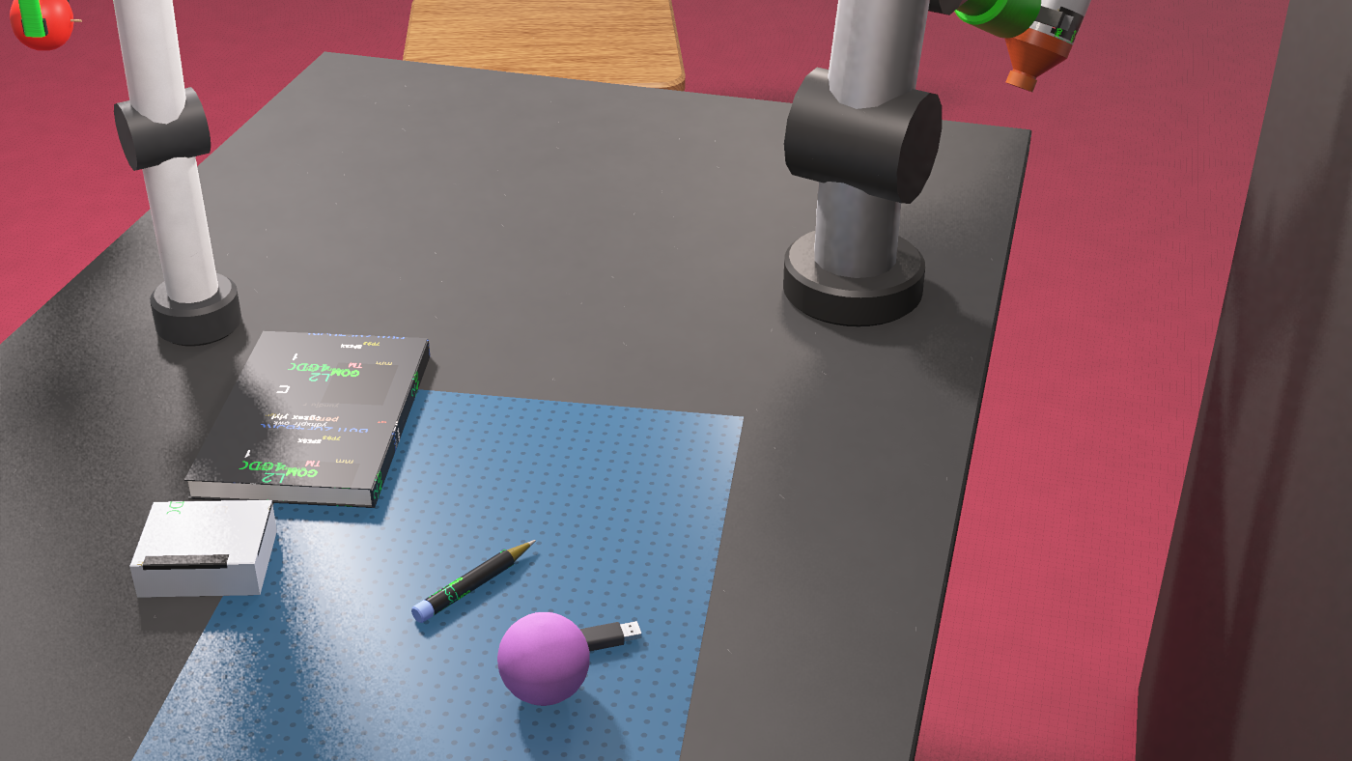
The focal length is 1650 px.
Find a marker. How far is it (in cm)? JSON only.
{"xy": [467, 582], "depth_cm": 110.1}
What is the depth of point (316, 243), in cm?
150.4
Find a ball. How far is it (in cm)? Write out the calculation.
Location: (543, 659)
Endpoints: (522, 700), (564, 617)
Apparent size = sqrt((564 - 522)**2 + (700 - 617)**2) = 93 px
Physical size ~ 5.5 cm
Depth = focal length * physical size / apparent size = 1650 * 5.5 / 93 = 97.6 cm
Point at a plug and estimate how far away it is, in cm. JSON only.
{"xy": [610, 634], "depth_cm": 106.2}
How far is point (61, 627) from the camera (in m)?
1.08
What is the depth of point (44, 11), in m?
1.56
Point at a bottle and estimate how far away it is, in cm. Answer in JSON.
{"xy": [1043, 44], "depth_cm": 168.2}
